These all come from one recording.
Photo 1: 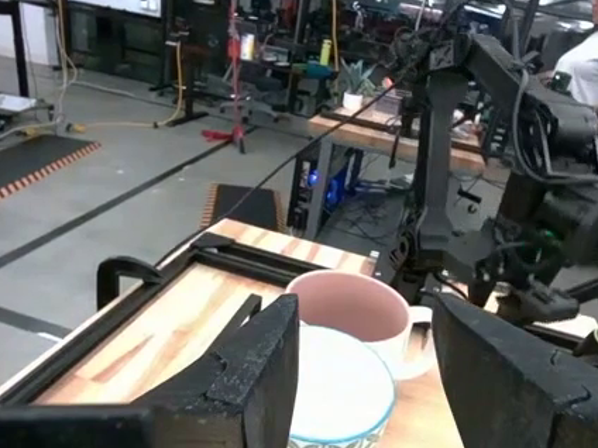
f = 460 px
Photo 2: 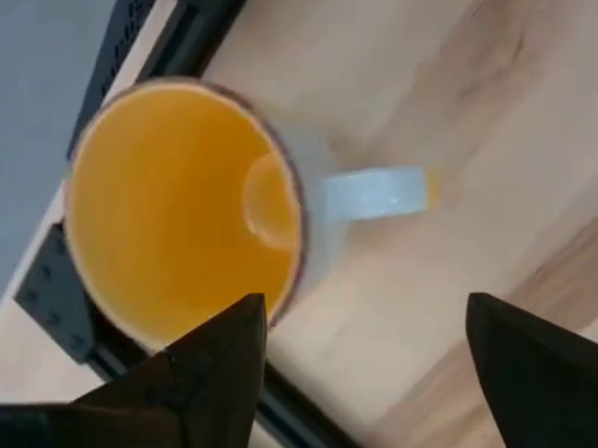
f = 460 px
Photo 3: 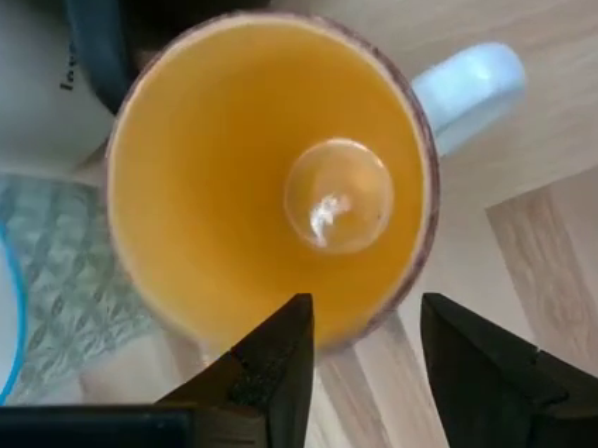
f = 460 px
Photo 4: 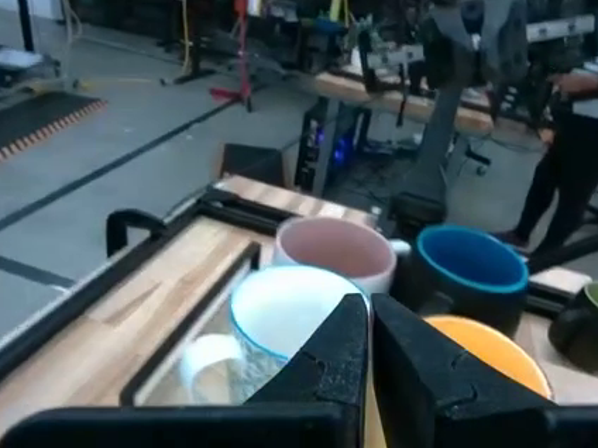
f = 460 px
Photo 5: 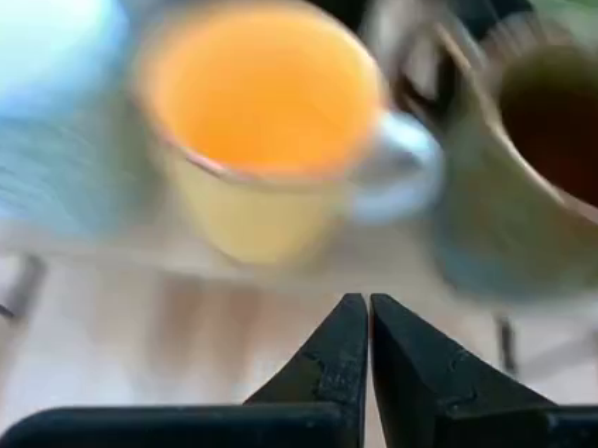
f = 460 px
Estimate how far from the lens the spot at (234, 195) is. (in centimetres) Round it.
15 centimeters

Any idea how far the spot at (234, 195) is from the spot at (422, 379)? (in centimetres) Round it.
10 centimeters

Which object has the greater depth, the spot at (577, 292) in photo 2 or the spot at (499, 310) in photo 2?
The spot at (577, 292) in photo 2

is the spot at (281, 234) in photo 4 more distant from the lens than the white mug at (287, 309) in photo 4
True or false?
True

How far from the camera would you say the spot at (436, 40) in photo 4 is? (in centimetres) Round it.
36 centimeters

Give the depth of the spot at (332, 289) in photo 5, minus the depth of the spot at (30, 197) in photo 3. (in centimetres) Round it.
9 centimeters

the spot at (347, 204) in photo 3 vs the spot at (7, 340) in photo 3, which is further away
The spot at (347, 204) in photo 3

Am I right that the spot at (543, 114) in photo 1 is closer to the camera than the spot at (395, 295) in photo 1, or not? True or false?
False

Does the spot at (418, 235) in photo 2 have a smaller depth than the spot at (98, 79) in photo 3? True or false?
False

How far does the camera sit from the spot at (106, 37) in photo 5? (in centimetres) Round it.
17 centimeters

